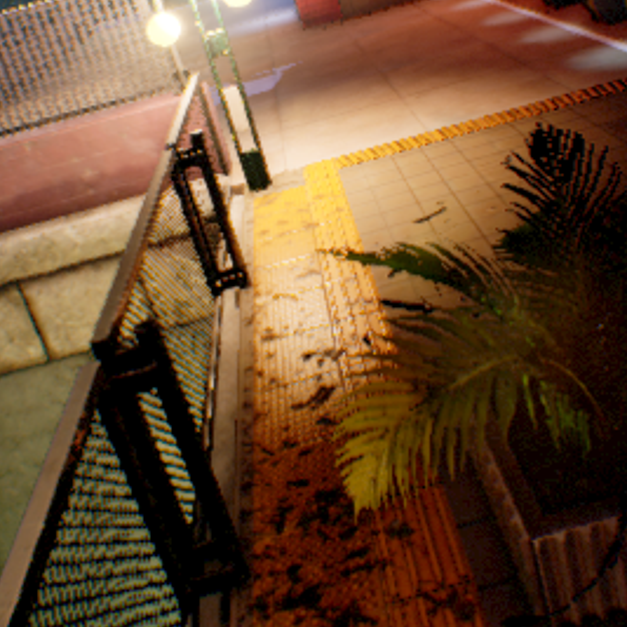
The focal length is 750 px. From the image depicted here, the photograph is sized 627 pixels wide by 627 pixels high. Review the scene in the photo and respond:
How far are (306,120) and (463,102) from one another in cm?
196

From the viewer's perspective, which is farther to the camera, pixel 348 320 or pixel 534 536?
pixel 348 320

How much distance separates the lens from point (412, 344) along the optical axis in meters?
2.59

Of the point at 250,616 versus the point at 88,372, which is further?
the point at 250,616

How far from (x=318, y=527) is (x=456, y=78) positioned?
21.8 feet

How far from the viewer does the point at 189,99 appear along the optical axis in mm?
6115

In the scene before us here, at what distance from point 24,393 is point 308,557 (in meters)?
6.13

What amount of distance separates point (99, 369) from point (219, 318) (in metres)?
2.44

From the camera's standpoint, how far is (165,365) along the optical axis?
9.27ft

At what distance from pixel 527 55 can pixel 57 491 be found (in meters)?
8.24

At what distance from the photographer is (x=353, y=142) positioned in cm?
766

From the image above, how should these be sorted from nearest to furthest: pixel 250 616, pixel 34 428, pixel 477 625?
1. pixel 477 625
2. pixel 250 616
3. pixel 34 428

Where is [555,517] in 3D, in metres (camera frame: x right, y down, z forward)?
(0.77, 0.61, 2.58)

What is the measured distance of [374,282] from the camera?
5052 mm

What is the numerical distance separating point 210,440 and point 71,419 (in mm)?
1680

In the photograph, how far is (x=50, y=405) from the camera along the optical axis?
28.6 feet

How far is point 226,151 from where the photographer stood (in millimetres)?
7886

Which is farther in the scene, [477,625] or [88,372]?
[477,625]

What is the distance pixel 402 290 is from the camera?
490 cm

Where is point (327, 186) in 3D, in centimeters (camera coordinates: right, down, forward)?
(13, -118, 673)

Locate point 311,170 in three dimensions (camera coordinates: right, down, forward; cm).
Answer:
(-2, -143, 723)

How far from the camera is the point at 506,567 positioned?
3056 millimetres

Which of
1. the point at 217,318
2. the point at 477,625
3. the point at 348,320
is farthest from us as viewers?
the point at 217,318
